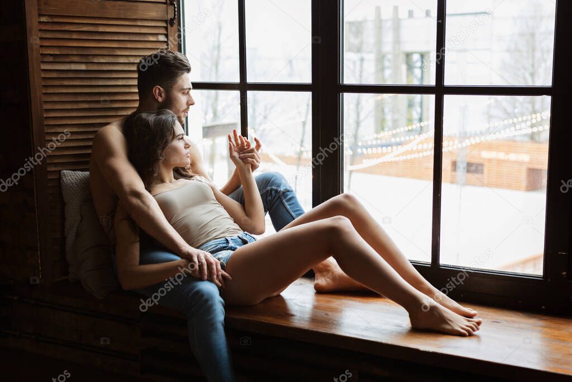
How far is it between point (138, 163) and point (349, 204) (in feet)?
2.62

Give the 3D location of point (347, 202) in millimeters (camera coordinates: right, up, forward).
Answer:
(219, -42, 2211)

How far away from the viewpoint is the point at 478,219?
7.43 feet

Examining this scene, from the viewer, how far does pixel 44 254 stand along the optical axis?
99.3 inches

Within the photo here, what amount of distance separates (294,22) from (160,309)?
1247 millimetres

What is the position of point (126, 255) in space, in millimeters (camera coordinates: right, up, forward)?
(-566, -230, 2188)

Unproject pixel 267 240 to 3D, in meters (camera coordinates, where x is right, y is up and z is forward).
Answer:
(-0.06, -0.17, 2.10)

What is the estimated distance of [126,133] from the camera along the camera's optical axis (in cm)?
235

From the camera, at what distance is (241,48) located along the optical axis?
260 centimetres

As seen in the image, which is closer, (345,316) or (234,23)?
(345,316)

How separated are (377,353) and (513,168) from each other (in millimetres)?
817

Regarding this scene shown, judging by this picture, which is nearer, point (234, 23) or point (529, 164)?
point (529, 164)

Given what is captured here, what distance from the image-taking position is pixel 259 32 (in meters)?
2.57

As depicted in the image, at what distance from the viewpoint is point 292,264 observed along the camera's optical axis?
206 cm

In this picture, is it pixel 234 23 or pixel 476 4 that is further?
pixel 234 23

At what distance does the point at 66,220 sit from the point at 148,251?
0.47 metres

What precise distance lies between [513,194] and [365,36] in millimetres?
806

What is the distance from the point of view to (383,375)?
77.5 inches

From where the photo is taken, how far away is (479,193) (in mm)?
2250

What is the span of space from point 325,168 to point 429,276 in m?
0.59

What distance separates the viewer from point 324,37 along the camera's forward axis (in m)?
2.43
